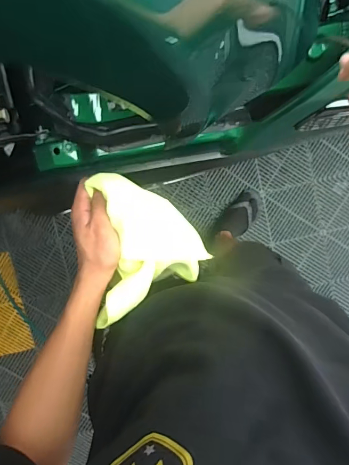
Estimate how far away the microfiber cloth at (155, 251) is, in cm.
50.6
